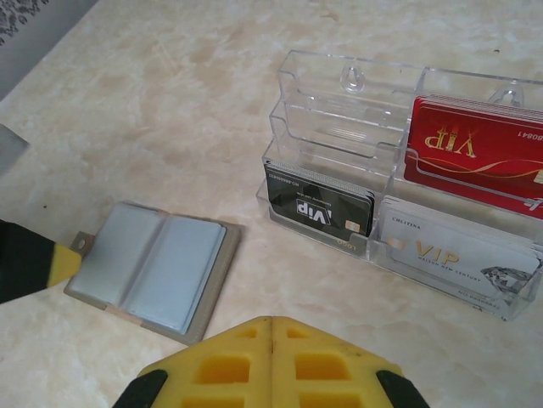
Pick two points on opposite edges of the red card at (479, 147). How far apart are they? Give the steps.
Physical size ≈ 5.8 cm
Edge pixels: (471, 199), (487, 103)
Size in the image = √((487 - 471)² + (199 - 103)²) = 97 px
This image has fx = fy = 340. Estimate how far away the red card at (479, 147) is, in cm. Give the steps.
Depth = focal length · physical size / size in the image = 340 · 5.8 / 97 = 20.3 cm
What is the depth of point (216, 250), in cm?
29.1
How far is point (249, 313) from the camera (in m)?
0.263
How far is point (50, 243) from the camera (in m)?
0.255
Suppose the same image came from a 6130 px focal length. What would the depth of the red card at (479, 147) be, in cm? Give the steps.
Depth = focal length · physical size / size in the image = 6130 · 5.8 / 97 = 366.5 cm
